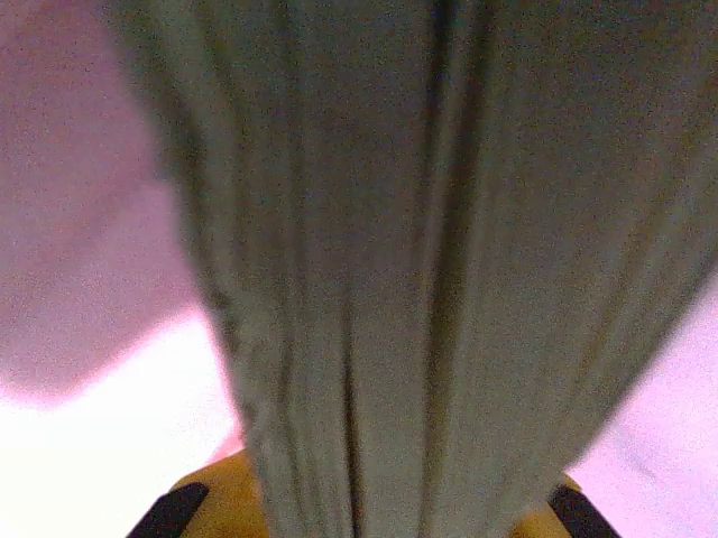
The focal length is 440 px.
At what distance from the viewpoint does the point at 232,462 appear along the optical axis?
0.07 m

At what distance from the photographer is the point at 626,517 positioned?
0.24 m

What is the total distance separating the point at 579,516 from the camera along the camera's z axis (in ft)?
0.18

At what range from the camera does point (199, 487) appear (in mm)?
63

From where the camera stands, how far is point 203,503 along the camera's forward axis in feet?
0.20
